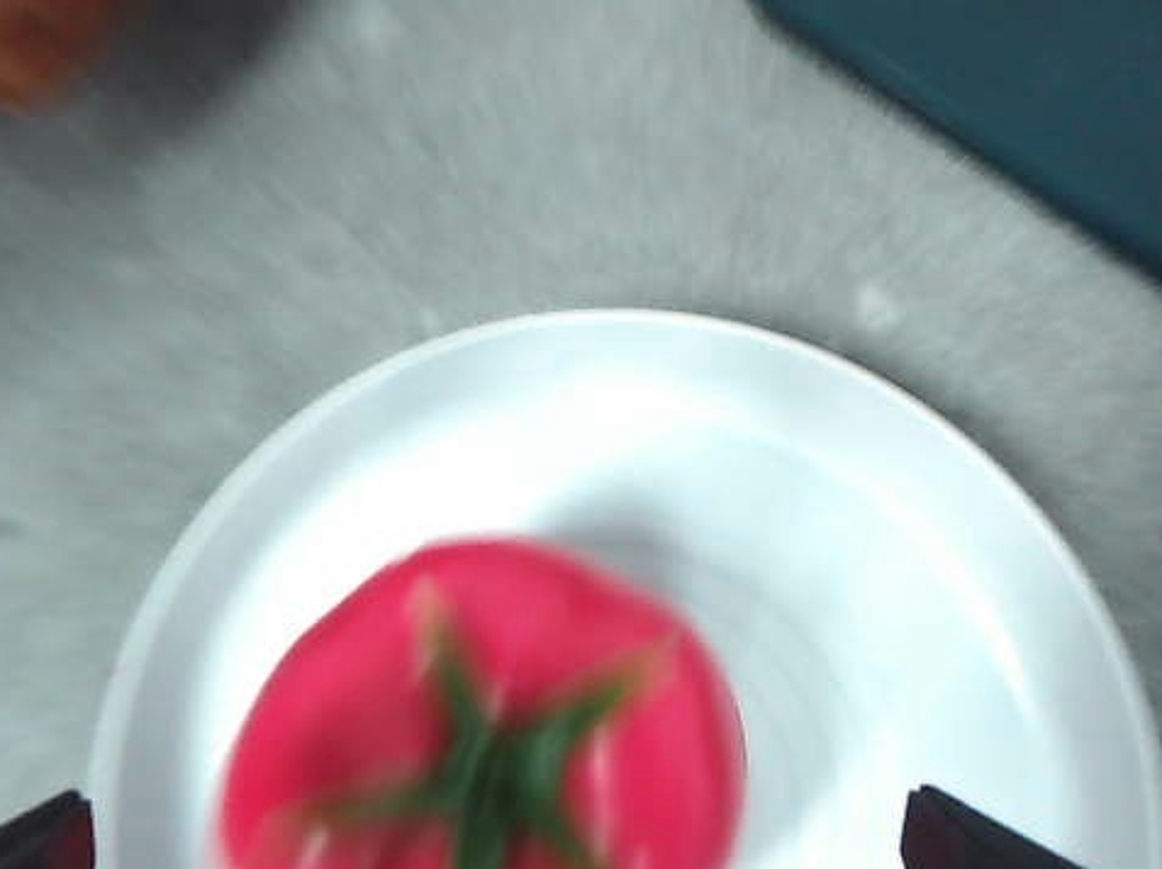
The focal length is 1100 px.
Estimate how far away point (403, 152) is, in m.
0.233
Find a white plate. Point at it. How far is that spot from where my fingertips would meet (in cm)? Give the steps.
Where the fingertips would meet: pixel (505, 824), depth ≈ 12.3 cm
White plate: pixel (907, 631), depth ≈ 19.8 cm
Forward = object depth − fingertip depth = 19.8 − 12.3 = 7.5 cm
Right of the fingertips ≈ 7.3 cm
Down from the fingertips ≈ -1.7 cm
Straight-line distance = √(forward² + right² + down²) = √(7.5² + 7.3² + (-1.7)²) = 10.6 cm
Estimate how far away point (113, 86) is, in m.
0.248
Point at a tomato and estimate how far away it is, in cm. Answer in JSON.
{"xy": [485, 789], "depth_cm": 15.1}
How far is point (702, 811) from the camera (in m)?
0.152
